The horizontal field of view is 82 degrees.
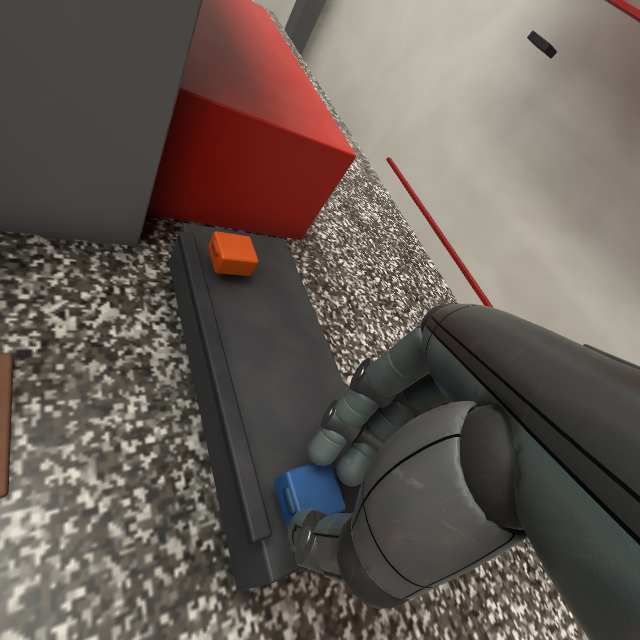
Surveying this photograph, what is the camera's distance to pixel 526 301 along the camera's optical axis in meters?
1.492

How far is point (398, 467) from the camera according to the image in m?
0.090

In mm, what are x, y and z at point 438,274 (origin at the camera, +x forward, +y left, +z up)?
(642, -207, 80)

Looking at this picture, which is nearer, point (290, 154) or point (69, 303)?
point (69, 303)

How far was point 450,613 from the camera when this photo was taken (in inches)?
11.44

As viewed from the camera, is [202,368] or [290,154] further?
[290,154]

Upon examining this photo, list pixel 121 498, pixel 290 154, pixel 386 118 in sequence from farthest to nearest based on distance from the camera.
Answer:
pixel 386 118 > pixel 290 154 > pixel 121 498

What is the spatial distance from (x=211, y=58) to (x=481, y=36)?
1.851 metres

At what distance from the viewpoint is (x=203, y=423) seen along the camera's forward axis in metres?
0.262

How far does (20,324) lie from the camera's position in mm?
251

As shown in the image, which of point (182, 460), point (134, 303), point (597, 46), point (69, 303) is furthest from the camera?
point (597, 46)

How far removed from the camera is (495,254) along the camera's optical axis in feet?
5.227

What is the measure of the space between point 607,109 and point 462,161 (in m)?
0.551

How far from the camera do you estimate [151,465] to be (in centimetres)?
24.2

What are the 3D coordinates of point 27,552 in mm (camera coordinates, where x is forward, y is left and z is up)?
(190, 151, -120)

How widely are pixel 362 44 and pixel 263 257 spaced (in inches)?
100.07

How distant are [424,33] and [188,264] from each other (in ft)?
7.404

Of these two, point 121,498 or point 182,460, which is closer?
point 121,498

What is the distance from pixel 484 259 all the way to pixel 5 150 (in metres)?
1.686

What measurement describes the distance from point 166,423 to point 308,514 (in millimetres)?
151

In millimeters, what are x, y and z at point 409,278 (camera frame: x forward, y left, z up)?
(578, -141, 65)

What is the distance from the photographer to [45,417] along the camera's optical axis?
22.8 cm

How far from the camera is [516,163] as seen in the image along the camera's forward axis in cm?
152.5
